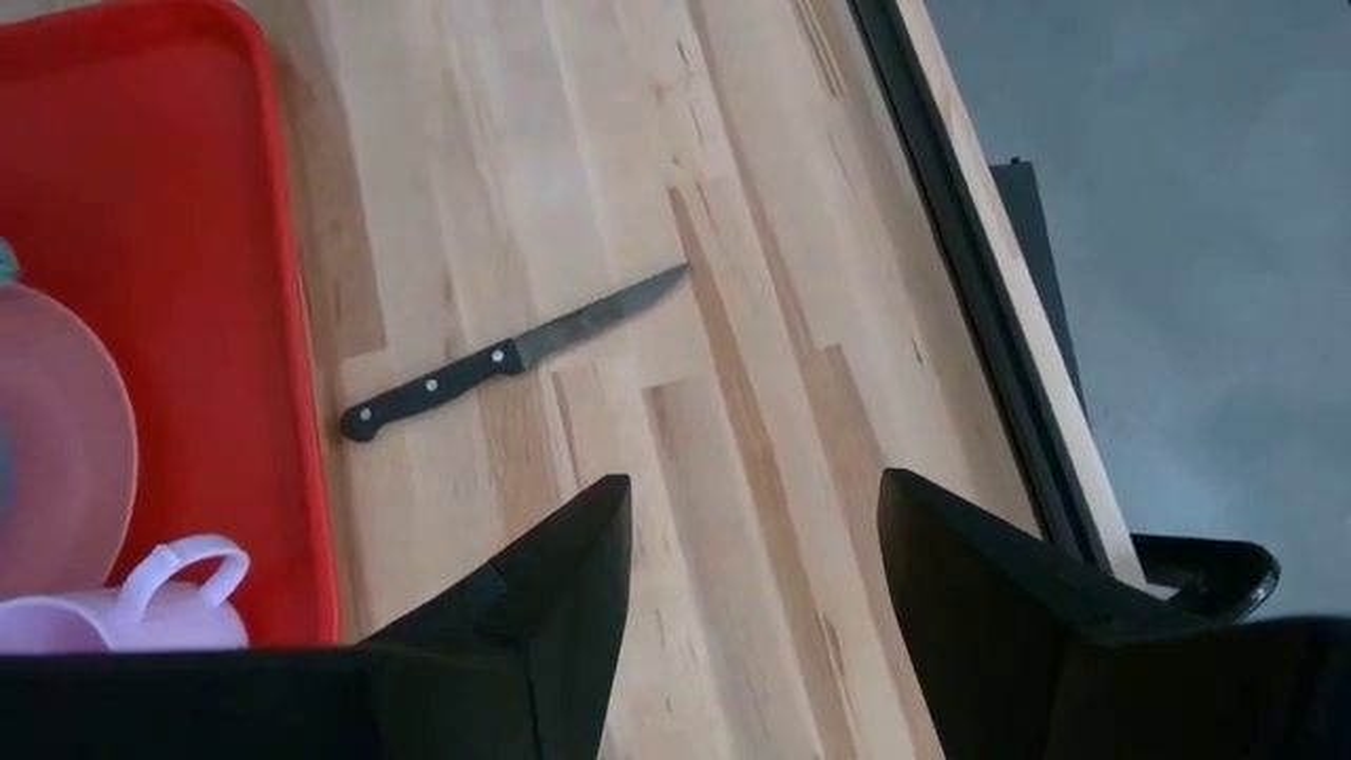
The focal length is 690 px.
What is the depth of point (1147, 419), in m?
1.178
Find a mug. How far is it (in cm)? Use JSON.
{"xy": [153, 615], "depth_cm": 30.2}
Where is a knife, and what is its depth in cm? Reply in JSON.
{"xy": [509, 357], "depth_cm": 37.9}
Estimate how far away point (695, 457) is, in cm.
37.3
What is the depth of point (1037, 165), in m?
1.276
